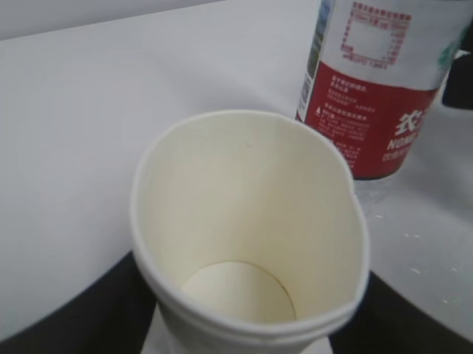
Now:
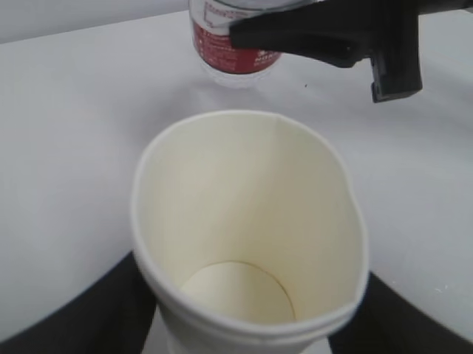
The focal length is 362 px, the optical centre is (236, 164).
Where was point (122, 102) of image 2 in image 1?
[145, 87]
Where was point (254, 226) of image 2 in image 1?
[295, 187]
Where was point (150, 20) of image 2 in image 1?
[173, 12]
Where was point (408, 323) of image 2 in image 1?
on the gripper
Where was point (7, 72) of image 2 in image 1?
[30, 60]
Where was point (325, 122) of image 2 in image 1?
hidden
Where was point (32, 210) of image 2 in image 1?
[52, 188]
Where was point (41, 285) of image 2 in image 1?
[60, 263]
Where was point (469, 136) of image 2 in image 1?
out of view
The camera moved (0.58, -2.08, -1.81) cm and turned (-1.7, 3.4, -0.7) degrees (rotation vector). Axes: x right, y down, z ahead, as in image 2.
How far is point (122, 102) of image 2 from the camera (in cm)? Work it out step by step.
Match in image 1: (145, 87)
Lens distortion: small
With the camera's turn undone = (145, 87) rotated by (1.7, -3.4, 0.7) degrees = (122, 73)
Parallax in y = 73 - 102 = -29 px
Pixels from centre = 73 - 164 = -91 px
Depth = (focal length * move down - pixels from centre * move ahead) / parallax = (362 * (-2.08) - (-91) * (-1.81)) / (-29) = (-752.96 - 164.71) / (-29) = -917.67 / (-29) = 31.6 cm
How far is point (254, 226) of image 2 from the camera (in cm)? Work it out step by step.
Match in image 1: (295, 187)
Lens distortion: small
With the camera's turn undone = (295, 187) rotated by (1.7, -3.4, 0.7) degrees = (273, 177)
Parallax in y = 177 - 226 = -49 px
Pixels from centre = 177 - 164 = 13 px
Depth = (focal length * move down - pixels from centre * move ahead) / parallax = (362 * (-2.08) - 13 * (-1.81)) / (-49) = (-752.96 - (-23.53)) / (-49) = -729.43 / (-49) = 14.9 cm
